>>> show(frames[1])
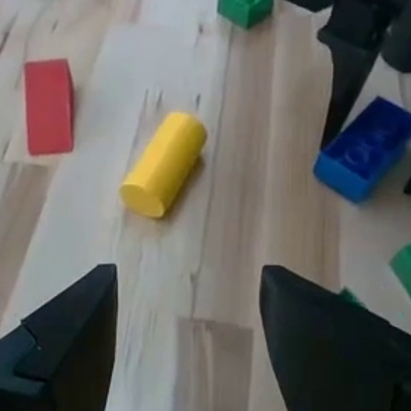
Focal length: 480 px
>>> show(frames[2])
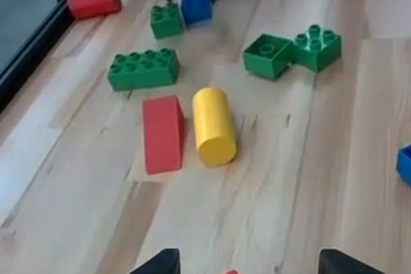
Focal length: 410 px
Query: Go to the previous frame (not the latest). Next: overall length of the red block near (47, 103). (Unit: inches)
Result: 2.6
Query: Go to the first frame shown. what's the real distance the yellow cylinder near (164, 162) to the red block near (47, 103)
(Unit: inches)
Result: 3.9
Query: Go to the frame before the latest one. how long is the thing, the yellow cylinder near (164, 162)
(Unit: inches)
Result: 2.7
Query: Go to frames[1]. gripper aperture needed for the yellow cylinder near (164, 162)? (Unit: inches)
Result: 1.2
